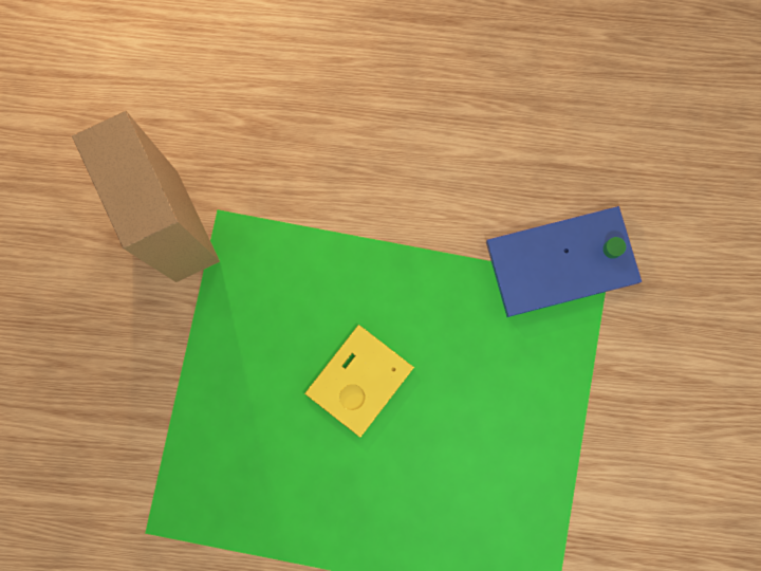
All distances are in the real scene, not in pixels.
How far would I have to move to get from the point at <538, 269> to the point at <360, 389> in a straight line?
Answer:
26.1 cm
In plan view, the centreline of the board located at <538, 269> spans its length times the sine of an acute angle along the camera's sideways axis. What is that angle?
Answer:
76°
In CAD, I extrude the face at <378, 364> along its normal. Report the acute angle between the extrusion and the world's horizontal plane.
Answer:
90°
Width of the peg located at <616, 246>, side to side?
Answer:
2.3 cm
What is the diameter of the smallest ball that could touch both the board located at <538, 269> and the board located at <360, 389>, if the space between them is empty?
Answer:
13.0 cm
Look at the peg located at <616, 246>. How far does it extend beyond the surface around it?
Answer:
1.8 cm
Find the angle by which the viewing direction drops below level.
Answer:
82°
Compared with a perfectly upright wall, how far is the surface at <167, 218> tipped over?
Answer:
89°
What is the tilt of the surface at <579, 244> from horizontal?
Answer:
0°
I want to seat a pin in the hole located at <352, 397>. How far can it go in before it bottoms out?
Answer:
0.6 cm
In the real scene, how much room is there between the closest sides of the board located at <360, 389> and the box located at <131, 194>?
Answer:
18.4 cm
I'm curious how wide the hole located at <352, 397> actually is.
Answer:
3.1 cm
